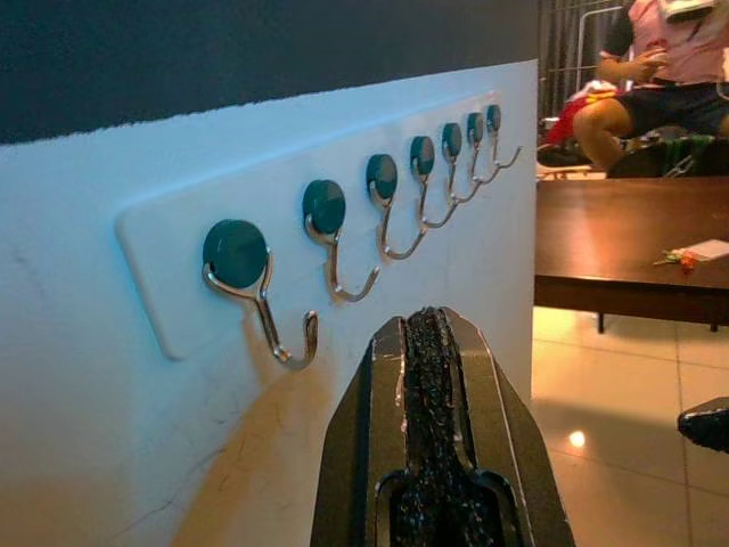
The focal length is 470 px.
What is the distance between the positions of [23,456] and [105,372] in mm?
19

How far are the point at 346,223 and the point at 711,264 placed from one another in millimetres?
855

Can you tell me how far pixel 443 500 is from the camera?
6.5 cm

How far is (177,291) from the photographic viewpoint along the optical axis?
0.108 meters

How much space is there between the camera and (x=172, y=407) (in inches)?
4.38

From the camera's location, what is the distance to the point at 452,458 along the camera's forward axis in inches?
2.69

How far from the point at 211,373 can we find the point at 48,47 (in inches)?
3.07

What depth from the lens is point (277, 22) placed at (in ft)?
0.438

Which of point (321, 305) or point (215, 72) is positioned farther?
point (321, 305)

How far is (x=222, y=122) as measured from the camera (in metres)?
0.118

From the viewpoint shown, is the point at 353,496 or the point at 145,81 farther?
the point at 145,81

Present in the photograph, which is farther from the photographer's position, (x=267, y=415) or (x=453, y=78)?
(x=453, y=78)

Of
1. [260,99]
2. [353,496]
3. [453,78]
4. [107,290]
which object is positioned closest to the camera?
[353,496]

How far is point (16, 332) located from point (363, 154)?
0.122m

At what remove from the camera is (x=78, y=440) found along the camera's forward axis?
93 millimetres

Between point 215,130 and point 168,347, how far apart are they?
0.179 feet

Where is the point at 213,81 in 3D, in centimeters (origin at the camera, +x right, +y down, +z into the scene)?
(-3.9, -4.8, 11.6)

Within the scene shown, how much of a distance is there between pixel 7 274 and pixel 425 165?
0.166 m

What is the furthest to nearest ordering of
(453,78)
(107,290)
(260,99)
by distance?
(453,78), (260,99), (107,290)

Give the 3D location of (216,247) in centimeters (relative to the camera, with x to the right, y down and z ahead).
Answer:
(-3.7, -0.6, 11.4)

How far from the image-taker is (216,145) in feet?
0.384

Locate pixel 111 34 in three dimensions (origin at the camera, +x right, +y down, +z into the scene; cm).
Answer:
(-5.2, -4.8, 9.4)

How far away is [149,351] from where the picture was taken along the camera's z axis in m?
0.105
